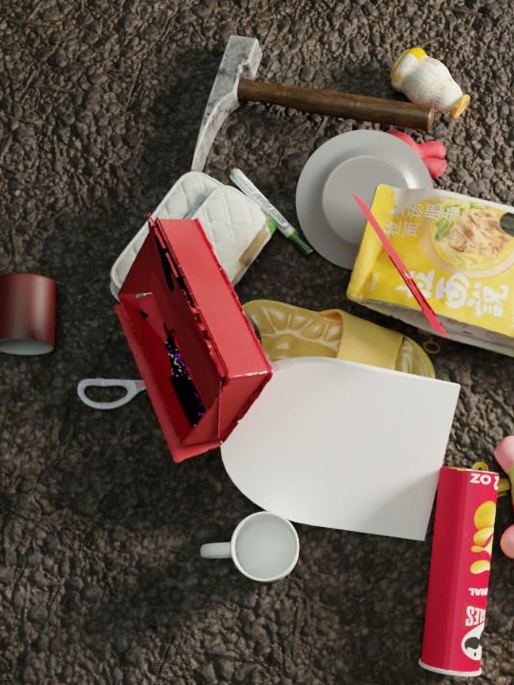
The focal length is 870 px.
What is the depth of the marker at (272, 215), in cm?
111.9
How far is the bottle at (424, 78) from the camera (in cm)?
117.2
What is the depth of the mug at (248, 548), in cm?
98.5
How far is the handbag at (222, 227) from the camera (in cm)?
108.1
